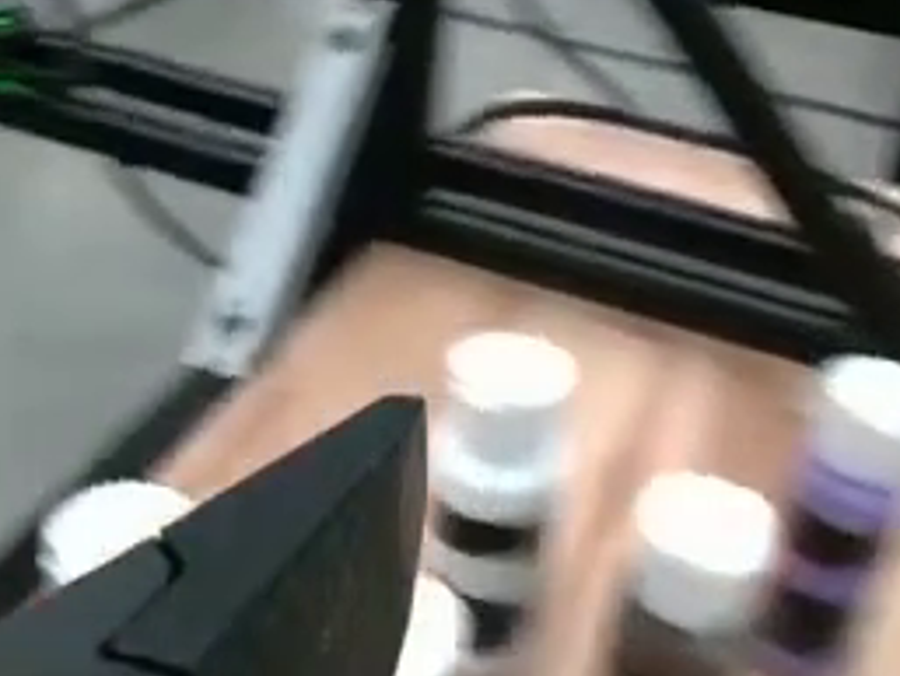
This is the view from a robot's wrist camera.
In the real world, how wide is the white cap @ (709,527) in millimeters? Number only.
29
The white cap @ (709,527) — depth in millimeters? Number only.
241
